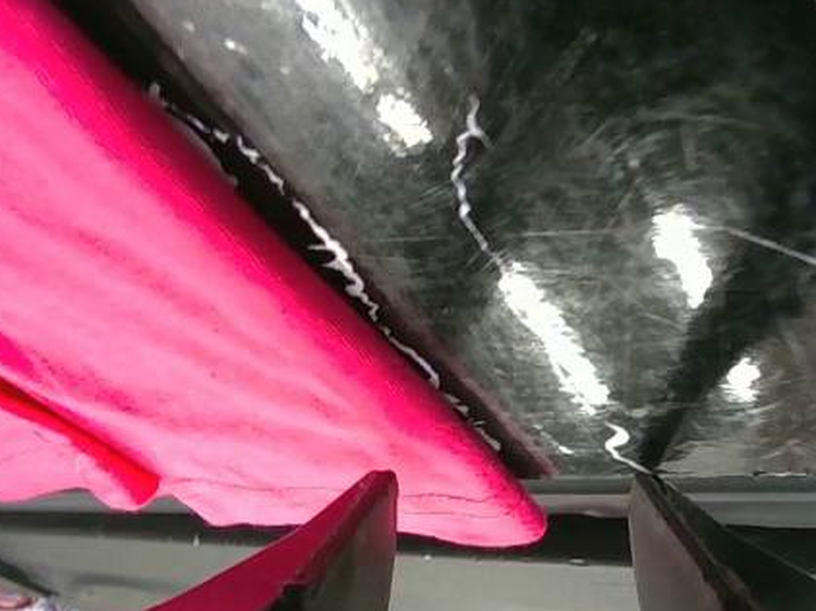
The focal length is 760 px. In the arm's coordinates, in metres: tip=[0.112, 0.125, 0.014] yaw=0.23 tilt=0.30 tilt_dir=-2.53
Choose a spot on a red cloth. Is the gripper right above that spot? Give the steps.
Red cloth: at (111, 333)
Going straight down, the gripper lands at: (524, 445)
Gap right in the image ≈ -0.079 m
Gap up in the image ≈ 0.023 m
Image right, in the arm's axes = (cos(yaw), sin(yaw)) = (cos(0.23), sin(0.23)) = (0.974, 0.228)
Image up, in the arm's axes = (-sin(yaw), cos(yaw)) = (-0.228, 0.974)
Move = gap right · image right + gap up · image up = -0.079 · (0.974, 0.228) + 0.023 · (-0.228, 0.974) = (-0.082, 0.004) m
Target = tip + move = (0.112, 0.125) + (-0.082, 0.004) = (0.030, 0.129) m
Length of the move = √((-0.082)² + 0.004²) = 0.082 m
Lined up (within 0.02 m)? 0.082 ≥ 0.02, so no
